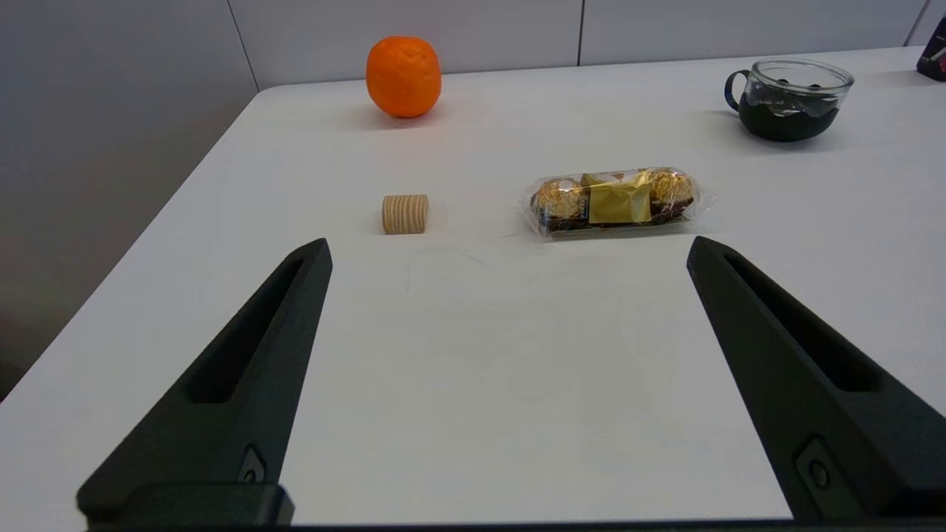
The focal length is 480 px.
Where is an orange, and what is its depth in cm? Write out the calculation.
Location: (402, 71)
Edge pixels: (366, 76), (440, 76)
Apparent size = 440 - 366 = 74 px
True size ~ 7.1 cm
Depth = focal length * true size / apparent size = 480 * 7.1 / 74 = 46.1 cm
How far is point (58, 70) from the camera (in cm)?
56.5
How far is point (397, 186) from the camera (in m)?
0.394
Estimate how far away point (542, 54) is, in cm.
57.8
